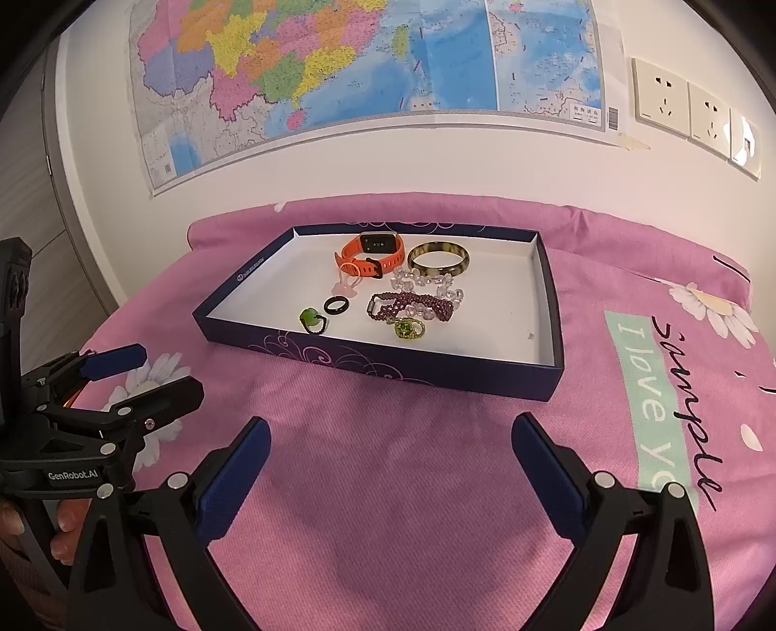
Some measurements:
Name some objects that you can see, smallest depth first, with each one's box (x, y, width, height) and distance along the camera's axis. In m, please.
dark blue box lid: [193, 223, 371, 178], 0.157 m
green gemstone ring: [394, 317, 31, 23], 0.222 m
brown patterned bangle: [366, 292, 87, 30], 0.223 m
green gemstone ring: [299, 308, 29, 27], 0.238 m
brown patterned bangle: [406, 241, 64, 36], 0.266 m
pink hair tie: [331, 261, 32, 38], 0.268 m
orange smartwatch: [334, 232, 71, 47], 0.309 m

